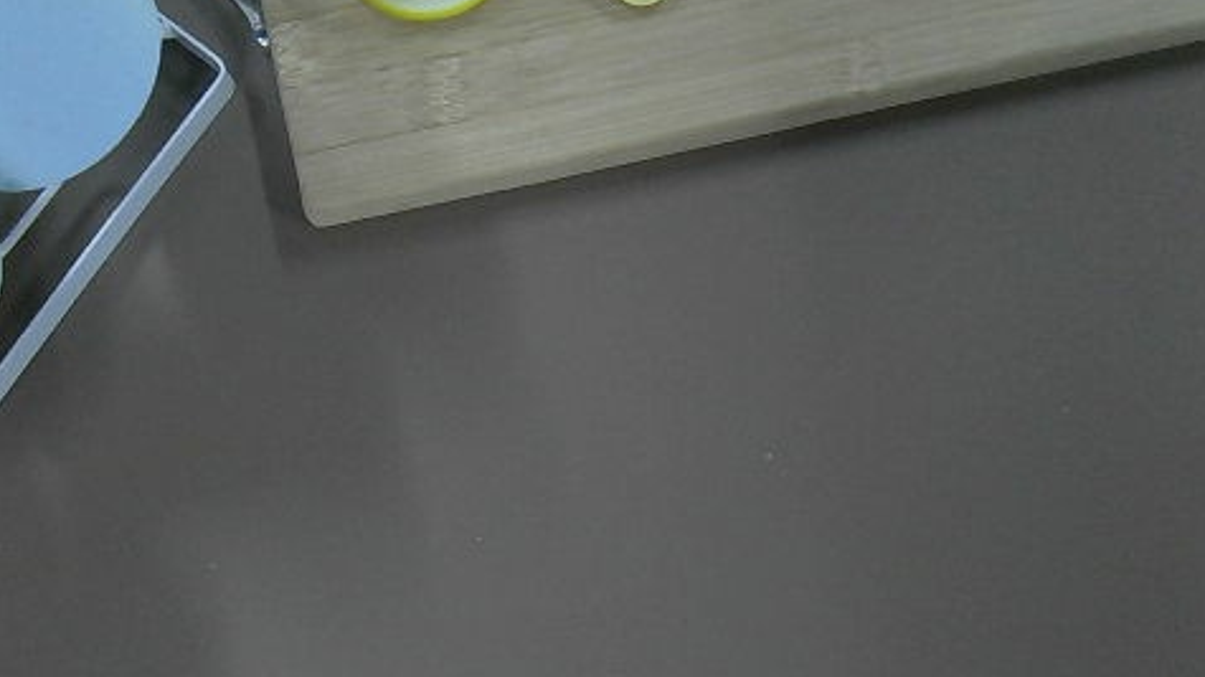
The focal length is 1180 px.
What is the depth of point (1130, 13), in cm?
38.1
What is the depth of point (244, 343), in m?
0.400
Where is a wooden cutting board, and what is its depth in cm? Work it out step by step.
Position in the image: (825, 3)
Opposite edges: (275, 57), (1114, 57)
Size in pixels = 1114 - 275 = 839 px
True size ≈ 27.6 cm
Distance = focal length × true size / size in pixels = 1180 × 27.6 / 839 = 38.8 cm
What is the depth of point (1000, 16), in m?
0.381
